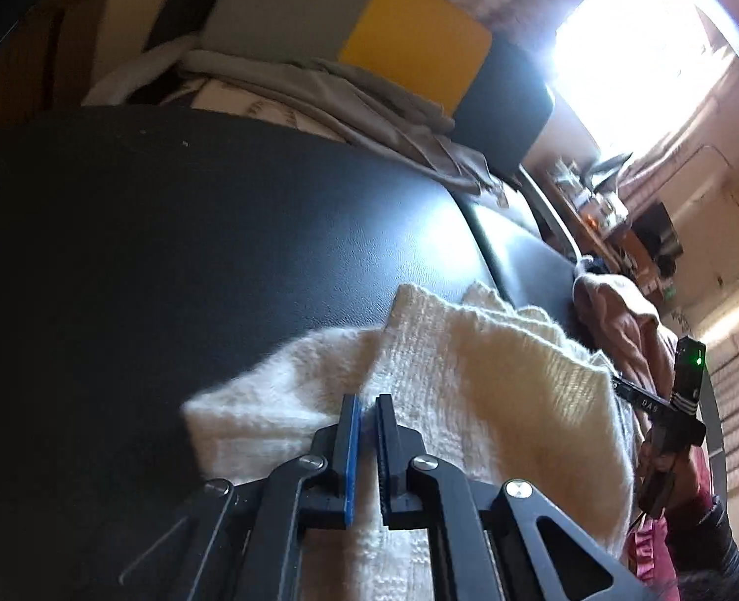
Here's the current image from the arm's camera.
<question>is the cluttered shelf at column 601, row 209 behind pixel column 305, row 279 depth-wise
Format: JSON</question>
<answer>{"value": true}</answer>
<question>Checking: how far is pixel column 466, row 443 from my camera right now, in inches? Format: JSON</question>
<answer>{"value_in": 6.0}</answer>
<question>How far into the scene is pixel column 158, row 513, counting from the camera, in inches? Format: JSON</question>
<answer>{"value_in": 3.4}</answer>
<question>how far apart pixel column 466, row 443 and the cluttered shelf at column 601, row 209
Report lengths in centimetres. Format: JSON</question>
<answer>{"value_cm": 165.6}</answer>
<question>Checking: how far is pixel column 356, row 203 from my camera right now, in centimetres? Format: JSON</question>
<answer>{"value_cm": 28.2}</answer>
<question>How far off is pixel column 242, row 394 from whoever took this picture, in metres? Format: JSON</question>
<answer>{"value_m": 0.136}</answer>
